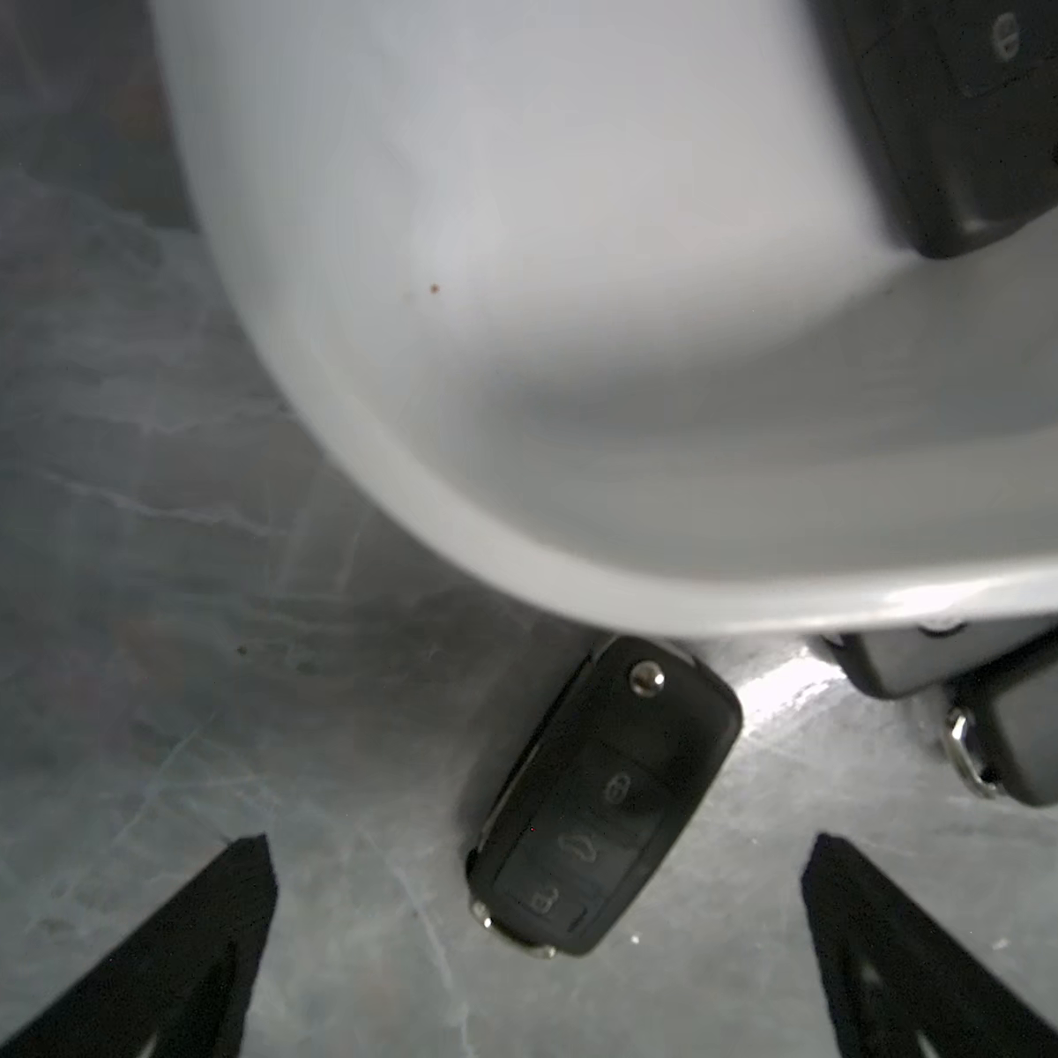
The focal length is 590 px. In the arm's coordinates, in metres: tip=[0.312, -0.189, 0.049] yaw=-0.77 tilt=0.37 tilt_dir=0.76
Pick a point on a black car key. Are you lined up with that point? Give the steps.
Black car key: at (606, 787)
Going straight down, the gripper lands at: (550, 793)
Offset right in the picture ≈ 0.010 m
Offset up in the picture ≈ 0.001 m
Picture right, in the arm's axes = (cos(yaw), sin(yaw)) = (cos(-0.77), sin(-0.77)) = (0.718, -0.696)
Picture up, in the arm's axes = (-sin(yaw), cos(yaw)) = (0.696, 0.718)
Move = offset right × picture right + offset up × picture up = 0.010 × (0.718, -0.696) + 0.001 × (0.696, 0.718) = (0.008, -0.006) m
Target = tip + move = (0.312, -0.189) + (0.008, -0.006) = (0.320, -0.195) m
Length of the move = √(0.008² + (-0.006)²) = 0.010 m
Lined up (within 0.02 m)? 0.010 < 0.02, so yes
